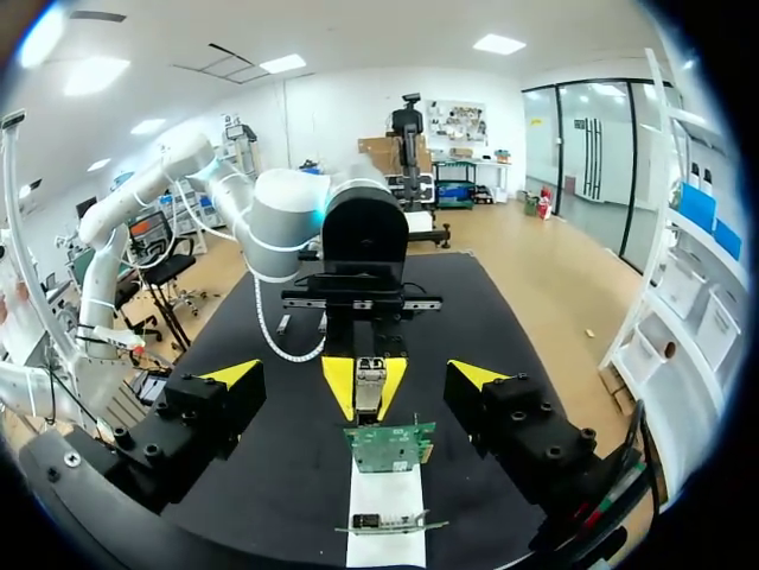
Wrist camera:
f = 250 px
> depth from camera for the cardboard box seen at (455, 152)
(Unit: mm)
3392 mm
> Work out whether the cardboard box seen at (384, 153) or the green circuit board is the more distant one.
The cardboard box
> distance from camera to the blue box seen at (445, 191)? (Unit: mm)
3392 mm
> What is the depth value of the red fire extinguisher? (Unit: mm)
2879 mm
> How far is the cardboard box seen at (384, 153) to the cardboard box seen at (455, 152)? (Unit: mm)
1213 mm
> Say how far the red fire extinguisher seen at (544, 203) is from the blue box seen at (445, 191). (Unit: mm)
1577 mm
